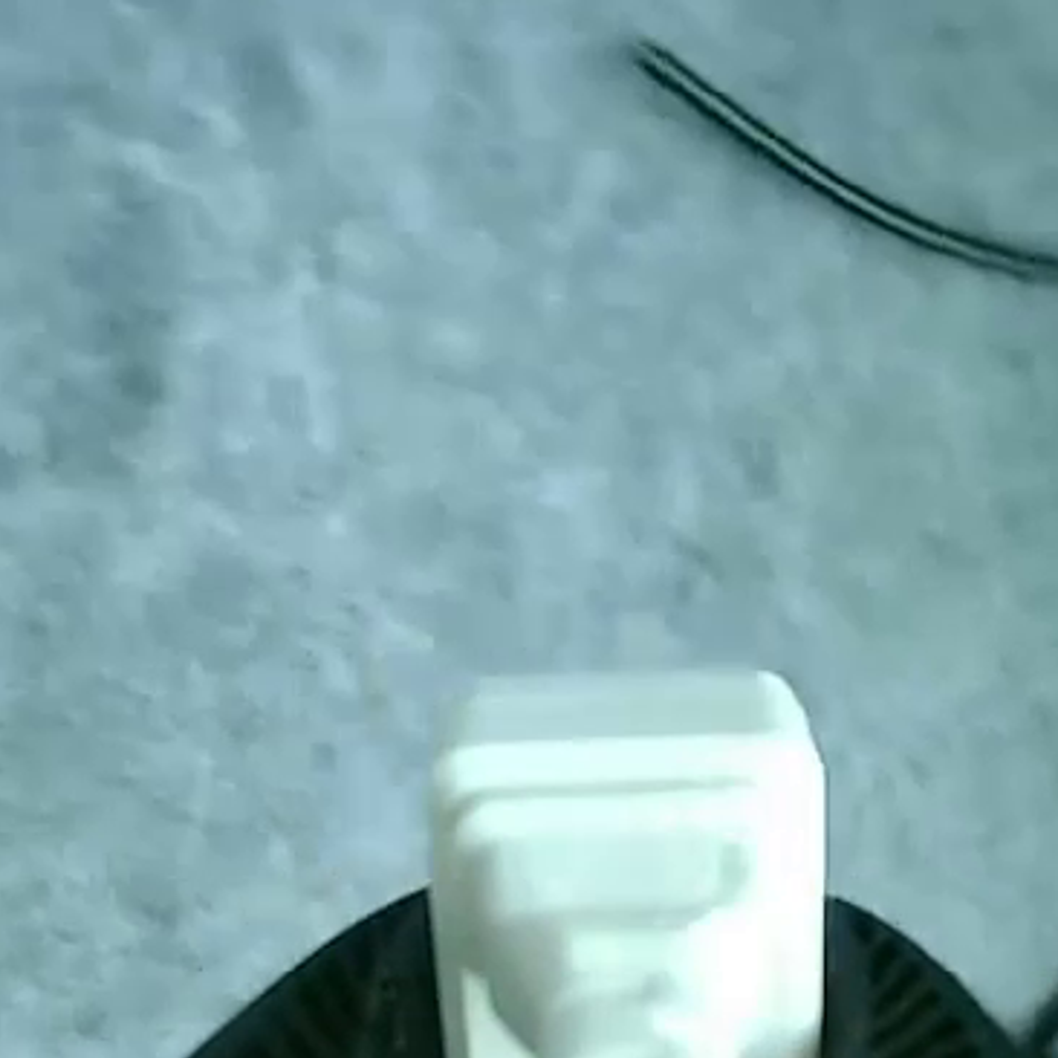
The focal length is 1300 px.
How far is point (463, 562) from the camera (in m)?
0.193
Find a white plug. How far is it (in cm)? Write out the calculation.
Location: (625, 822)
Endpoints: (440, 977), (822, 977)
Apparent size = 822 - 440 = 382 px
True size ≈ 3.2 cm
Distance from the camera = focal length * true size / apparent size = 1300 * 3.2 / 382 = 10.9 cm
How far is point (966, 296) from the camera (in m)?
0.192
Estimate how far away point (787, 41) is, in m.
0.174
